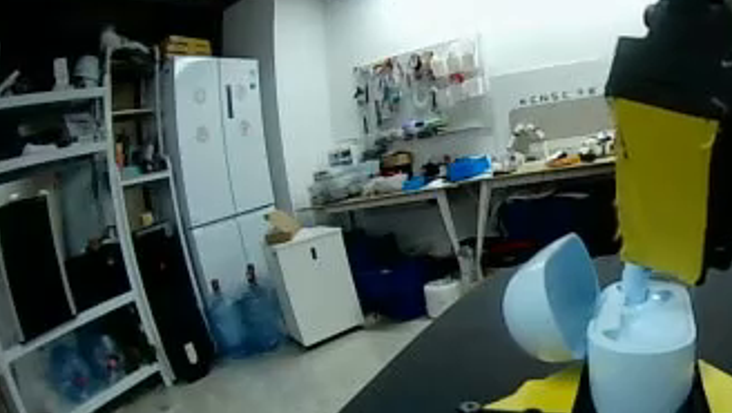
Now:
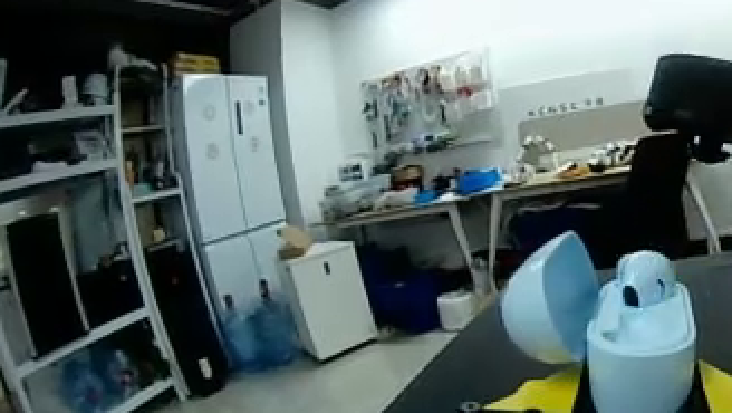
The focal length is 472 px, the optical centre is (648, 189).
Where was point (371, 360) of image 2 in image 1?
[357, 346]
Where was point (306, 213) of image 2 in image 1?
[295, 198]
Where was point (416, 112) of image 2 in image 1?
[407, 98]
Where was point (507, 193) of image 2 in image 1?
[496, 181]
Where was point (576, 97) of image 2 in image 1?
[568, 86]
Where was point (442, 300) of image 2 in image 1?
[429, 287]
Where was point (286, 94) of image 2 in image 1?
[277, 78]
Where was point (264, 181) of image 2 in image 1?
[253, 165]
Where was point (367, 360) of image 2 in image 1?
[352, 346]
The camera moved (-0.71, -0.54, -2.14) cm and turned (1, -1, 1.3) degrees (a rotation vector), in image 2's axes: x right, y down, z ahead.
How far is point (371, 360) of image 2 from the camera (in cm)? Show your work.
Same point in image 1: (357, 346)
Lens distortion: too large to triangulate
Depth by eye ≈ 213.5 cm
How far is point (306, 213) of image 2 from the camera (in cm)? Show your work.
Same point in image 1: (295, 198)
Lens distortion: too large to triangulate
Depth by eye ≈ 279.5 cm
